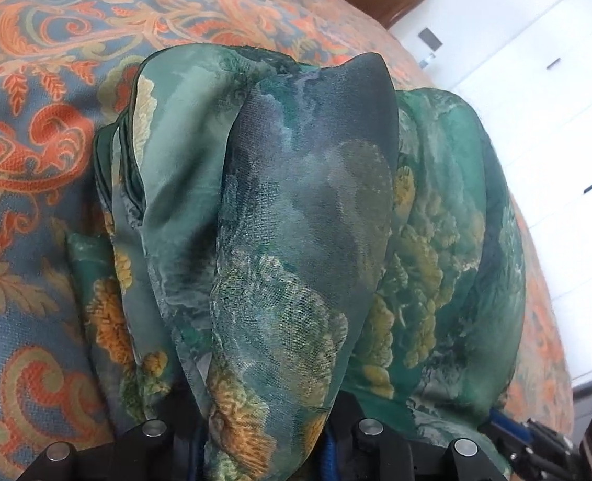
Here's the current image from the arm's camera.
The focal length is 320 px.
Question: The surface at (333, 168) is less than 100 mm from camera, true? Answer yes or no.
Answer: Yes.

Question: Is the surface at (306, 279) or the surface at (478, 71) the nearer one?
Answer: The surface at (306, 279).

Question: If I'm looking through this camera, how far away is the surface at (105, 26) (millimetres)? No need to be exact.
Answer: About 172 mm.

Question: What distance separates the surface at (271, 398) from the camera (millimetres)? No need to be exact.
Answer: About 66 mm.

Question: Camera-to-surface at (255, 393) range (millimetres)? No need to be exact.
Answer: About 66 mm.

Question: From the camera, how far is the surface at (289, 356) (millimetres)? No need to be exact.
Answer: About 68 mm.

